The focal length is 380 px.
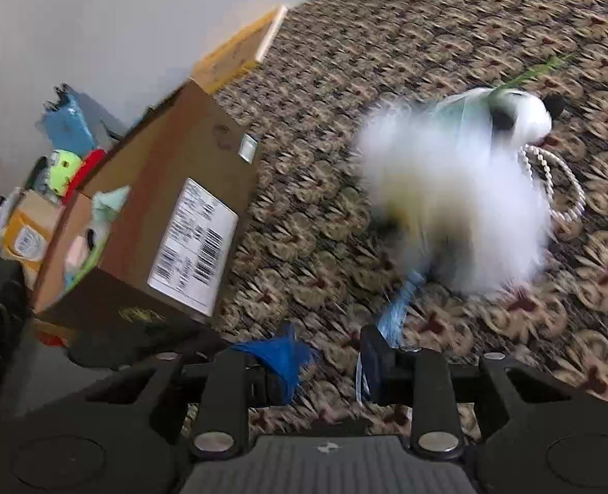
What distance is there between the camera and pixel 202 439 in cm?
5.7

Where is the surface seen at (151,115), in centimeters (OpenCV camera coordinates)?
(-17.0, -14.2, 38.0)

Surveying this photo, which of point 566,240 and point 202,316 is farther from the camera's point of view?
point 202,316

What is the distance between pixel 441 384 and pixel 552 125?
198mm

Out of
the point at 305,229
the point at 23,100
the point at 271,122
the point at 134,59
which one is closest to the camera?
the point at 305,229

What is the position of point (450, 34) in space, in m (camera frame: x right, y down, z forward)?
(0.131, -0.193, 0.290)

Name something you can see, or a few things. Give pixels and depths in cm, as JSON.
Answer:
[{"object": "brown cardboard box", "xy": [160, 211], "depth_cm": 28.3}]

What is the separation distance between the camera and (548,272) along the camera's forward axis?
16.1 cm

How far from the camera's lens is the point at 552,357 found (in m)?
0.14

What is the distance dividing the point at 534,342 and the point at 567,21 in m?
0.25

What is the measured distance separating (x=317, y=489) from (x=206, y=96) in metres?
0.36

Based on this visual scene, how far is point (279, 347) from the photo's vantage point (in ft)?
0.36

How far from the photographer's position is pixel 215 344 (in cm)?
20.3

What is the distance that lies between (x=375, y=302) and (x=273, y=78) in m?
0.38

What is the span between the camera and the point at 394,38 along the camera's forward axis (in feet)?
1.13

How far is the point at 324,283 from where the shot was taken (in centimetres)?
25.6

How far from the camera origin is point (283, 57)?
50.0cm
